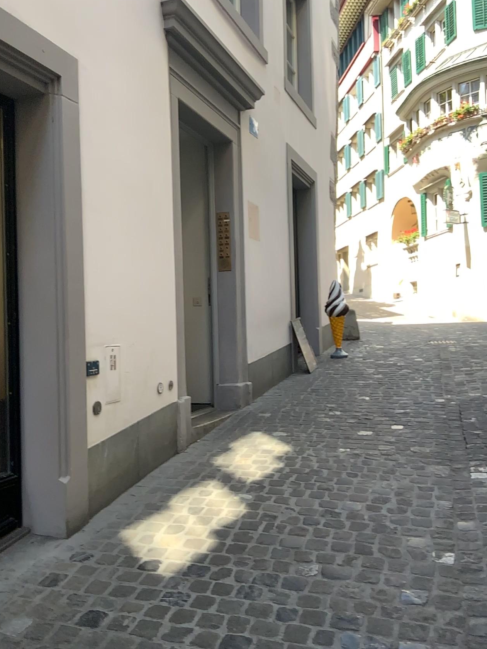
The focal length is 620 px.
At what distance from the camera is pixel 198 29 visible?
4.42 m

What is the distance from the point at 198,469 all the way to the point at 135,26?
2651mm

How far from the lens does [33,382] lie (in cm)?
291

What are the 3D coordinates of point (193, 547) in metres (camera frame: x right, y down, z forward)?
(-0.22, 0.96, 2.69)

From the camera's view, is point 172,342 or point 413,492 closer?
point 413,492

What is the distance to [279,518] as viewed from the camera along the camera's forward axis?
2.94 metres

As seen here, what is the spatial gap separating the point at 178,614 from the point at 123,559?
50 centimetres

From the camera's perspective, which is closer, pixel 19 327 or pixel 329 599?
pixel 329 599

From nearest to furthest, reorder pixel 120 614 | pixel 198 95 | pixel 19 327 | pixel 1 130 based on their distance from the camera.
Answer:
pixel 120 614
pixel 19 327
pixel 1 130
pixel 198 95

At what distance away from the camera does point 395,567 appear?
96.7 inches

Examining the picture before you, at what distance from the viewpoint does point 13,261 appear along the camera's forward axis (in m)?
3.05

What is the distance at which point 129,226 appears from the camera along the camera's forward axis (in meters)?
3.53

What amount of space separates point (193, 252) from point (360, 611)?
3.27 m

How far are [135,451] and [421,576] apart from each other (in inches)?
69.7

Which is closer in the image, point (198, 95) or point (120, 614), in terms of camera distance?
point (120, 614)

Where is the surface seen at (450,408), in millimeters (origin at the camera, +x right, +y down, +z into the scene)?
(1609, 653, 4798)

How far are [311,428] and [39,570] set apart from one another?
2.33 m

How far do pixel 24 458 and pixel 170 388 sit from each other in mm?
1295

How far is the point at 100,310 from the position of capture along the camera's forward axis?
3217 millimetres

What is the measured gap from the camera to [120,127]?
3465 millimetres

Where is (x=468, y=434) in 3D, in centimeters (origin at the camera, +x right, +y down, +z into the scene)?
(149, 73, 410)

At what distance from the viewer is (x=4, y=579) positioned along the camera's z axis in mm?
2494

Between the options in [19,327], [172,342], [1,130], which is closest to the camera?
[19,327]
